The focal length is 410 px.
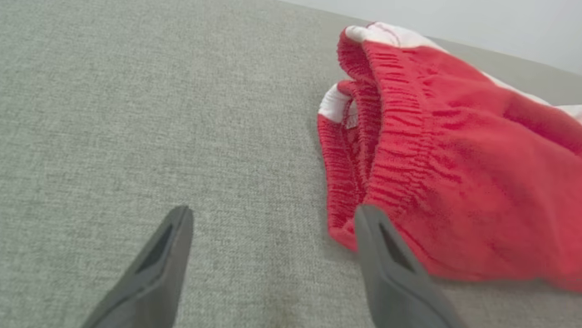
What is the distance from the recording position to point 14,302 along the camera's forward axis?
11.7 centimetres

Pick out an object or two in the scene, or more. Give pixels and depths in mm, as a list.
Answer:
- red garment [526, 197]: 154 mm
- gathered elastic waistband [393, 131]: 152 mm

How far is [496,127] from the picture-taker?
0.521ft

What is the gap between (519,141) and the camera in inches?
6.23

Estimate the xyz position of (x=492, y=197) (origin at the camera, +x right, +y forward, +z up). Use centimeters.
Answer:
(7.6, 15.3, -1.3)

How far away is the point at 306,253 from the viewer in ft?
0.526

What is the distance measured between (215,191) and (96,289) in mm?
61

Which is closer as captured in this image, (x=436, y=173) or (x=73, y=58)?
(x=436, y=173)

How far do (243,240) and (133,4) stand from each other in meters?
0.203

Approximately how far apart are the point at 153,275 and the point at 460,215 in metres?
0.116

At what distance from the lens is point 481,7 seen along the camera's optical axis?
0.606 m

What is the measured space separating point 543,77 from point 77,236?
18.10 inches

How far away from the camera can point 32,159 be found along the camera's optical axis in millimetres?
155

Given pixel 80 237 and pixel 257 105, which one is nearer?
pixel 80 237

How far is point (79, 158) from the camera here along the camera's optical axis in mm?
161

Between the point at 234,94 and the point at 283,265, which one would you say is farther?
the point at 234,94

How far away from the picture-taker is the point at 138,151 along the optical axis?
0.173 m

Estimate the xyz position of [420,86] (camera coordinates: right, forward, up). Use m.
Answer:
(0.053, 0.171, 0.031)
